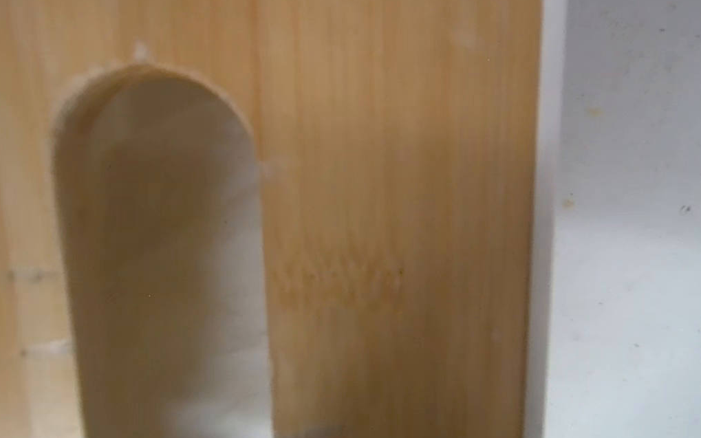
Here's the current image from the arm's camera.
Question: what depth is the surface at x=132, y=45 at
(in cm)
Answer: 7.1 cm.

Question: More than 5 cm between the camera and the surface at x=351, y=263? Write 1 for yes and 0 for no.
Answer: 1

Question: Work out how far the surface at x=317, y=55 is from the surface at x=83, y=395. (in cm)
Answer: 6.5 cm.

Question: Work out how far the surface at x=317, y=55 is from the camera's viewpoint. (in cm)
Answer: 6.7 cm.

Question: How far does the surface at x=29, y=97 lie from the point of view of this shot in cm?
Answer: 7.5 cm.

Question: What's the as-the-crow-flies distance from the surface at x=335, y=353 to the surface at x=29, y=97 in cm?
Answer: 5.6 cm.

